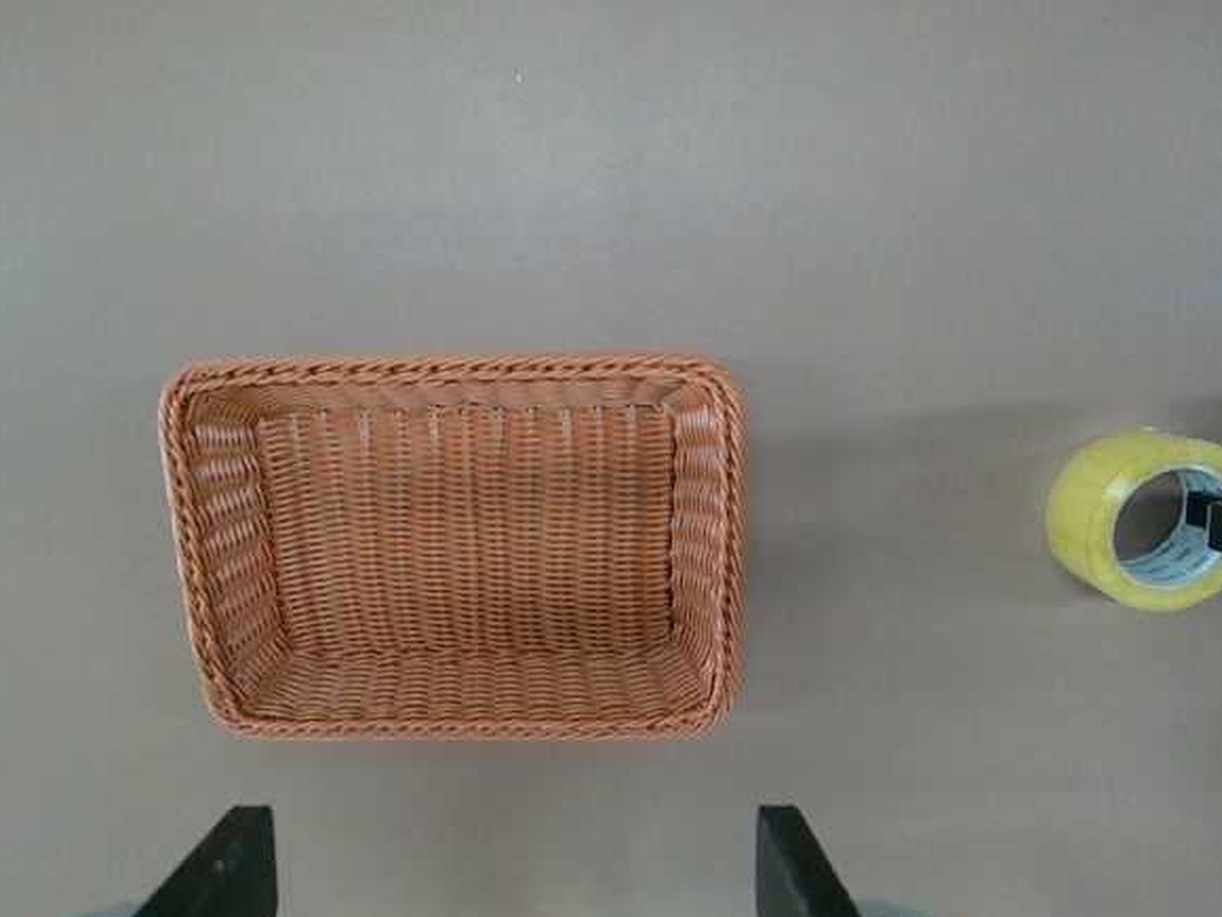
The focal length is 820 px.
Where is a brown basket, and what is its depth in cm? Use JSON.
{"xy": [432, 547], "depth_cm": 55.4}
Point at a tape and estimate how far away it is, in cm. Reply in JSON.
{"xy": [1183, 570], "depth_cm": 52.5}
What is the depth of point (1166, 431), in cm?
53.2
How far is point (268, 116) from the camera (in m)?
0.488
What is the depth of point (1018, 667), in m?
0.573
